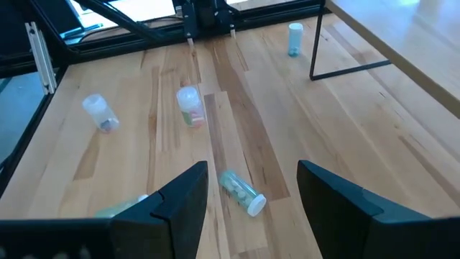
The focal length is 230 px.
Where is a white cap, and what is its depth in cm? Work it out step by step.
Pixel: (257, 203)
Opposite edges: (249, 214), (264, 196)
Apparent span = sqrt((264 - 249)**2 + (214 - 196)**2) = 23 px
Actual span ~ 2.8 cm
Depth = focal length * actual span / apparent span = 230 * 2.8 / 23 = 28.0 cm
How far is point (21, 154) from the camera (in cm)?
38.2
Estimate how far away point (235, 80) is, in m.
0.46
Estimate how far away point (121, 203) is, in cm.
30.4
